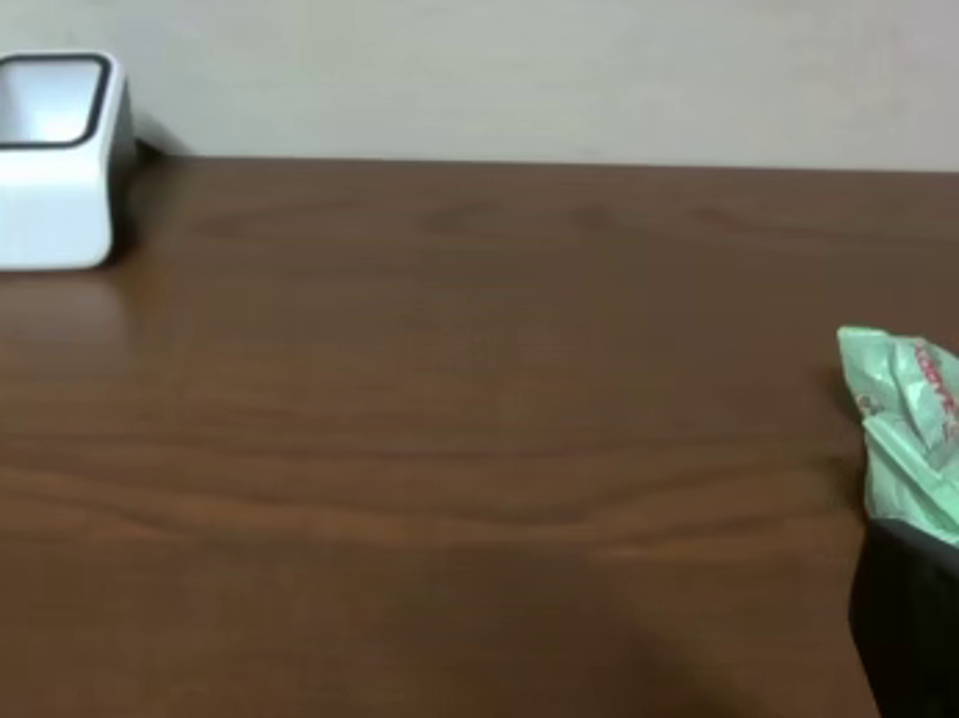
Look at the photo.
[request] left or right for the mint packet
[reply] right
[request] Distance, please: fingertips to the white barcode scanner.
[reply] 0.411 m
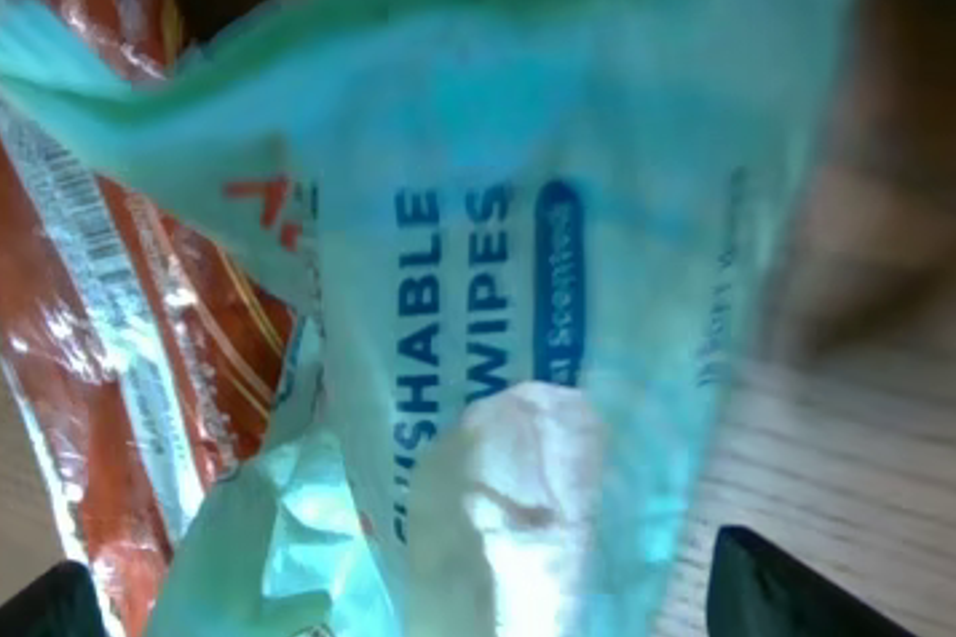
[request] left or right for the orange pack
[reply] left
